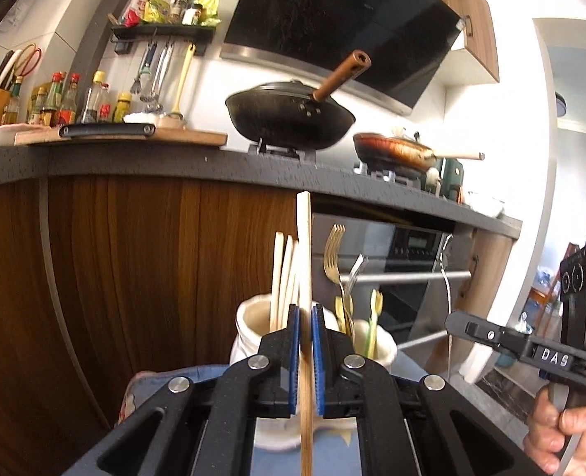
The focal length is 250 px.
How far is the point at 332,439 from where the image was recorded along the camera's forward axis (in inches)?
8.60

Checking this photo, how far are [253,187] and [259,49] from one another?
694 millimetres

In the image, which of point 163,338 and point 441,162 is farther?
point 441,162

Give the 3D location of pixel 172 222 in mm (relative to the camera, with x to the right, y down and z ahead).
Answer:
(-183, -26, 357)

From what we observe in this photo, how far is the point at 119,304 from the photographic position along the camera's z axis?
0.353 metres

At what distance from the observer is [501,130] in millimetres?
847

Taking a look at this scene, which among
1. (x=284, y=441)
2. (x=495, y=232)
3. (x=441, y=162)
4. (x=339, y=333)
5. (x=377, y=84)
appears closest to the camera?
(x=339, y=333)

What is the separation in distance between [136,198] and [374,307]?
35.9 centimetres

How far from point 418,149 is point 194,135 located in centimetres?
69.2

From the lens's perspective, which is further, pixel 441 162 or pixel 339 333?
pixel 441 162

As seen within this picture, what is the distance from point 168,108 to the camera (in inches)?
28.91

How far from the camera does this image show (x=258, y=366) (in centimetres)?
7.5

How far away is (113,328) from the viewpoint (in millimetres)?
355

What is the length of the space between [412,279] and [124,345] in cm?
61.8

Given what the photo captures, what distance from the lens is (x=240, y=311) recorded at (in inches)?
7.90

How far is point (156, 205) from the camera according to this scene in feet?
1.120

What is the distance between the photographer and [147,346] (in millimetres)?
389

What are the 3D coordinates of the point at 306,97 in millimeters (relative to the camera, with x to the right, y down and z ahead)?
(27, -305, 493)

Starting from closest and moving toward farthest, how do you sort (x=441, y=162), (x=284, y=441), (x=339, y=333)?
(x=339, y=333)
(x=284, y=441)
(x=441, y=162)

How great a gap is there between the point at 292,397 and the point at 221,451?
0.098 feet

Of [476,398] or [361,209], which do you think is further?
[476,398]

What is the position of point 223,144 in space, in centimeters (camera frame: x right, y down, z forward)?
(-9.1, -12.2, 30.7)

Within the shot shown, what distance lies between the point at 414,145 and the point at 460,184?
0.559m
